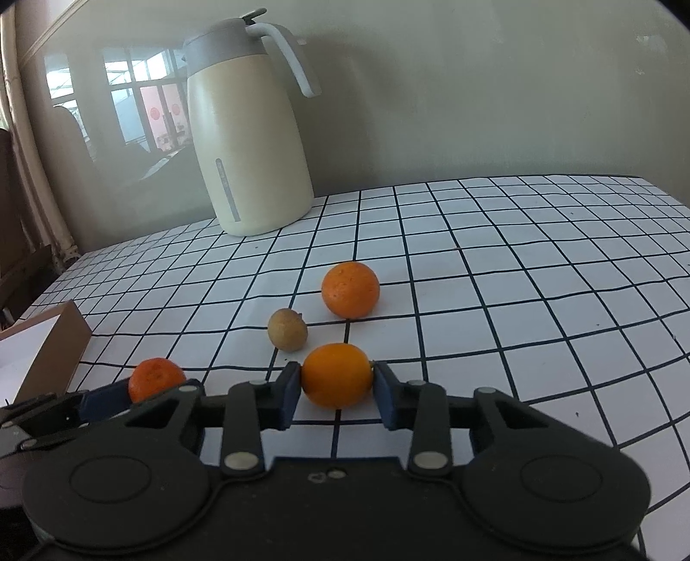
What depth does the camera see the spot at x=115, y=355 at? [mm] 238 millimeters or so.
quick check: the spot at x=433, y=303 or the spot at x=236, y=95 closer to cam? Looks like the spot at x=433, y=303.
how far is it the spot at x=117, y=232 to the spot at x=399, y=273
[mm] I get 612 millimeters.
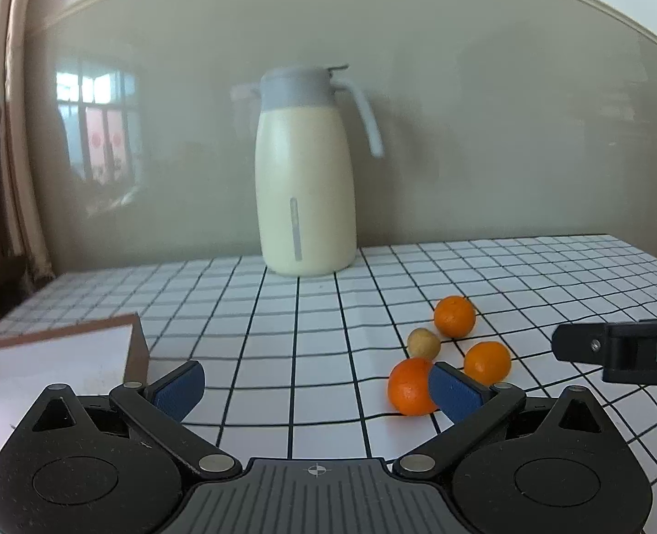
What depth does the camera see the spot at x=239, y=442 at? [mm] 193 millimeters or so.
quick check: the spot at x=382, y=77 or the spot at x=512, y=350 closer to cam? Looks like the spot at x=512, y=350.
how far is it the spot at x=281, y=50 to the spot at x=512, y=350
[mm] I get 524 millimeters.
